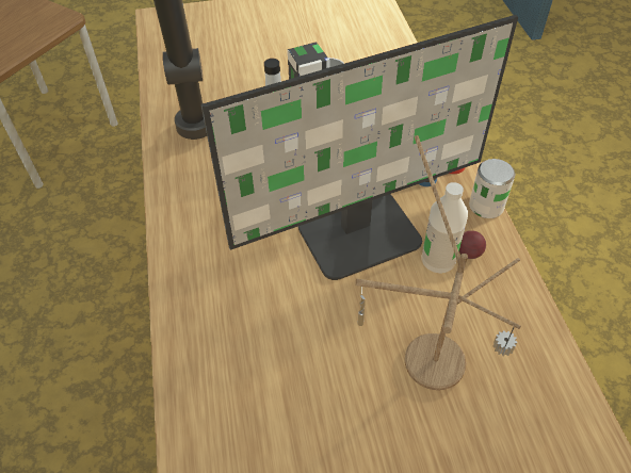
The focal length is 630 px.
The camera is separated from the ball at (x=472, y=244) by 122 cm.
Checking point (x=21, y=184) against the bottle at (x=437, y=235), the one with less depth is the bottle at (x=437, y=235).
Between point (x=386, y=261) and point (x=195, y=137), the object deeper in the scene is point (x=195, y=137).
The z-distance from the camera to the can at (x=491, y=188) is 126 cm.
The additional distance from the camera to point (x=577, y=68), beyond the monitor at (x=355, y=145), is 153 cm.
